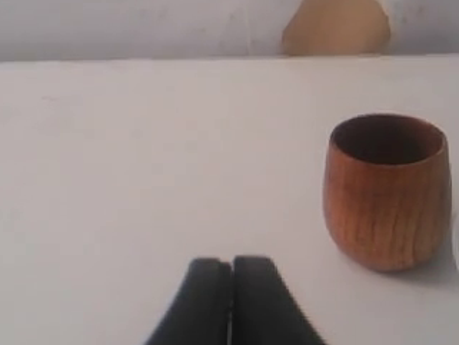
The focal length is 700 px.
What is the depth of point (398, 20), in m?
0.69
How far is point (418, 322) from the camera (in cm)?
38.0
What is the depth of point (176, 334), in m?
0.09
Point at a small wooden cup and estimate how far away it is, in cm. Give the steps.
Position in the image: (386, 203)
Opposite edges: (387, 115), (387, 271)
Apparent span = 271 - 115 = 156 px
Real span ≈ 9.2 cm
Distance from the camera = focal length · real span / apparent span = 700 · 9.2 / 156 = 41.3 cm
